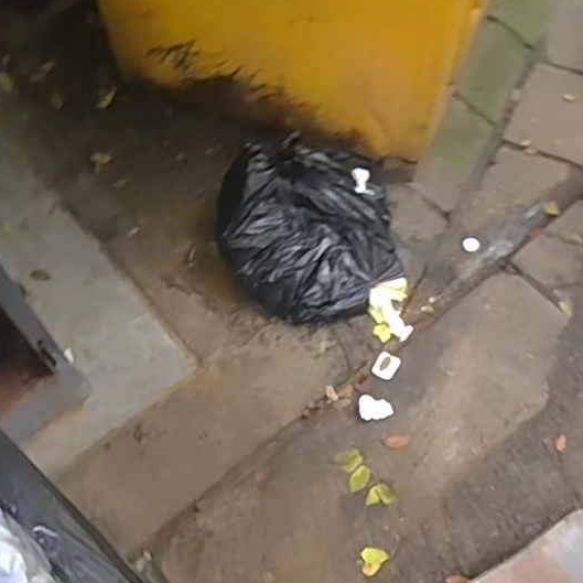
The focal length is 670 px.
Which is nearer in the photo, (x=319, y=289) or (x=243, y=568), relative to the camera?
(x=243, y=568)

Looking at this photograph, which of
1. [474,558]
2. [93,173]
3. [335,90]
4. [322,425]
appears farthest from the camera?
[93,173]

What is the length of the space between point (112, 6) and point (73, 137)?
1.128ft

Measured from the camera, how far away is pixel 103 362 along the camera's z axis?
133.2 centimetres

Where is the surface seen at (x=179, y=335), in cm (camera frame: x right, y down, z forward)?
(-22.8, 8.9, 137.1)

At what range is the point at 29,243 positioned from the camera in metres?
1.517

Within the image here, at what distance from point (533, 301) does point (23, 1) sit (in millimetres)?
1551

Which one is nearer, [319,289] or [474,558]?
[474,558]

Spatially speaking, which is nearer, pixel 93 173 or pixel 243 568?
pixel 243 568

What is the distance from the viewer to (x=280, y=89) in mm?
1502

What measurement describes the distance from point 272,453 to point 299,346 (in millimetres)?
216

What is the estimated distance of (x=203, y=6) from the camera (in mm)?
1391

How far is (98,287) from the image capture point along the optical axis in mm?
1434

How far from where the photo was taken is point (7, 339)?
4.694 ft

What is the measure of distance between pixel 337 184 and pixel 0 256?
758 millimetres

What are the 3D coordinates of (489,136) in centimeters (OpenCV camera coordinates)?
(49.9, -39.1, 167.7)

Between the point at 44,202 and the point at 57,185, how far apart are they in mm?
51

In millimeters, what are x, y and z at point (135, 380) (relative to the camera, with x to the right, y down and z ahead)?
(-305, 174, 1317)

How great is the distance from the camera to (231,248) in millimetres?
1394

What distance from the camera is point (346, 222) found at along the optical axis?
1386 millimetres

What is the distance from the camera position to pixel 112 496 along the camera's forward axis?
1228 millimetres

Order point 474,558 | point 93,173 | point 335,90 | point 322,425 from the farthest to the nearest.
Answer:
point 93,173, point 335,90, point 322,425, point 474,558

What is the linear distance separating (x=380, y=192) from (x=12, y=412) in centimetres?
87.1
